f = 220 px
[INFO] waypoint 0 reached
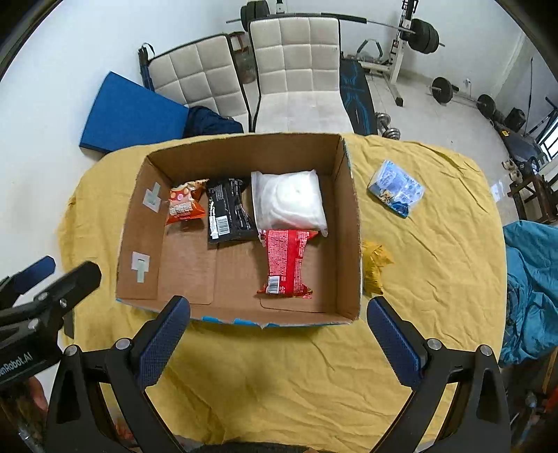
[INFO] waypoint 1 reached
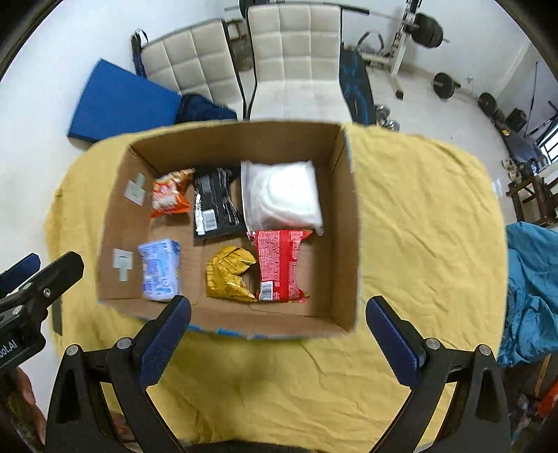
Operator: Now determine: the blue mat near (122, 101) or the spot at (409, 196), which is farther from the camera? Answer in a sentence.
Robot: The blue mat near (122, 101), it's more distant.
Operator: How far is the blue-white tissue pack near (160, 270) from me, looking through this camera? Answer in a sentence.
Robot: The depth is 29.3 centimetres.
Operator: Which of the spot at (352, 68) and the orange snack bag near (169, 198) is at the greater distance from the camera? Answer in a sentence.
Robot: The spot at (352, 68) is the farther one.
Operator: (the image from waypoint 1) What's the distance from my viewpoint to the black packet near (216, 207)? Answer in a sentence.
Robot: The depth is 32.5 centimetres.
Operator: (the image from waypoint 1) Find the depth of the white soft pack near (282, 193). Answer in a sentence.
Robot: It's about 27.7 centimetres away.
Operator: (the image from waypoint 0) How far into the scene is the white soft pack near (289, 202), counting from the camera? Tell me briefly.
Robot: Around 30.8 centimetres.
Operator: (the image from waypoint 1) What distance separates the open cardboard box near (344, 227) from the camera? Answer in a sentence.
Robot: The depth is 26.2 centimetres.
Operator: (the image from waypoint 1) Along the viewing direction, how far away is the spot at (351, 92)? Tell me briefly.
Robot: Estimated at 114.5 centimetres.
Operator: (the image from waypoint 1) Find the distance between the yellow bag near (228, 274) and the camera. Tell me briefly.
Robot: About 27.3 centimetres from the camera.
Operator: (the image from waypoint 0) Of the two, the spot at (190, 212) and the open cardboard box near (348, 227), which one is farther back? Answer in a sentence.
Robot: The spot at (190, 212) is the farther one.
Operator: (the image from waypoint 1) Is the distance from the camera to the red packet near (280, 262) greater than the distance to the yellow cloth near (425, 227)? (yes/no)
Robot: No.
